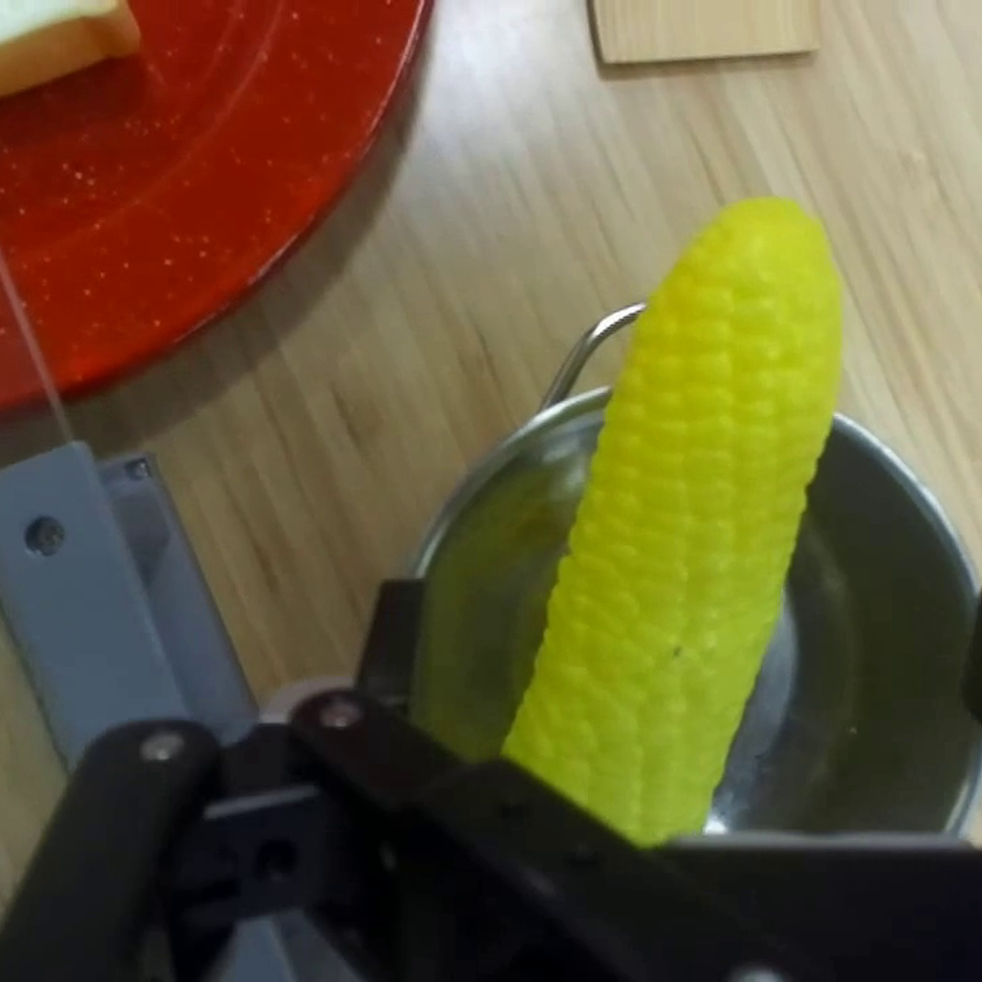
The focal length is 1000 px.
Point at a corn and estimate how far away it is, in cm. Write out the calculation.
Location: (663, 604)
Edges: (588, 483), (793, 546)
Span in the image = sqrt((793 - 588)^2 + (546 - 483)^2) = 214 px
Actual span ≈ 3.6 cm
Depth = focal length * actual span / span in the image = 1000 * 3.6 / 214 = 16.8 cm
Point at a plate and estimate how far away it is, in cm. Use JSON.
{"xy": [160, 165], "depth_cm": 22.9}
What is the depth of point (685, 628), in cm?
16.7
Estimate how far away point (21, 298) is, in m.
0.216
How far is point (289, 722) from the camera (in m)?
0.113
